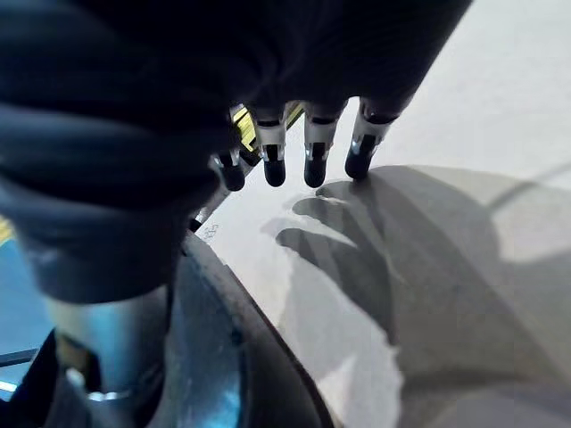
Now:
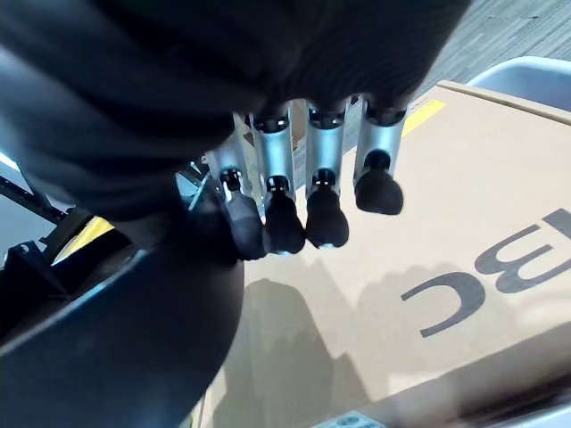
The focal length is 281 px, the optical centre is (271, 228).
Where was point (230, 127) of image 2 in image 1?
on the gripper
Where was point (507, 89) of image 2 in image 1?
out of view
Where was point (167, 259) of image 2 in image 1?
moved
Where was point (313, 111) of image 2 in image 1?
on the gripper
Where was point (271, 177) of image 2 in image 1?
moved
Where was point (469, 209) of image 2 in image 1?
out of view
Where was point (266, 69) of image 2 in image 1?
on the gripper
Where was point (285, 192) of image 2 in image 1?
moved
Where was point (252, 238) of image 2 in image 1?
moved
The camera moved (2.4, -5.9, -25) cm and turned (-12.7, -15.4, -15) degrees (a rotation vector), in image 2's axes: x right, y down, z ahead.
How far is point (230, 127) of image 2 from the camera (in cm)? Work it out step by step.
Match in image 1: it moves with the camera, so can't triangulate
Depth by eye: about 6.9 cm
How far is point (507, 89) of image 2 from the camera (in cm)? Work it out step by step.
Match in image 1: out of view, so can't triangulate
Depth by eye: about 41.4 cm
